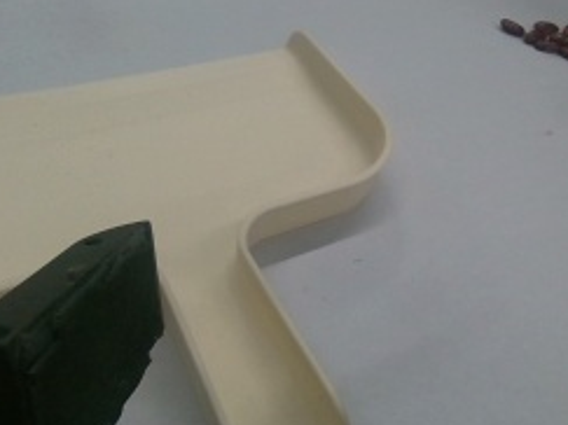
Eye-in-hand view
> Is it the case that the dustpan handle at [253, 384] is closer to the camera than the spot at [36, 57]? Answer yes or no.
Yes
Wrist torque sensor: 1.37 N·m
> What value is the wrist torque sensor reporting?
The wrist torque sensor reads 1.37 N·m.
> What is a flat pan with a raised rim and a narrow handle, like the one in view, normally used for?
Scooping or collecting loose bits
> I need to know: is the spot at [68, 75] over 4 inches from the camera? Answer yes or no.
Yes
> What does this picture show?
A cream-coloured, dustpan-like scoop with a raised rim lies on a pale grey surface, with a dark gripper finger at the lower left and a few small brown beans at the upper right.
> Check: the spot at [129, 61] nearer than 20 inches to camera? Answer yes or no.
Yes
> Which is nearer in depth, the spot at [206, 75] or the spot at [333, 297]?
The spot at [333, 297]
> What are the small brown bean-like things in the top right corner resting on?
A pale grey surface
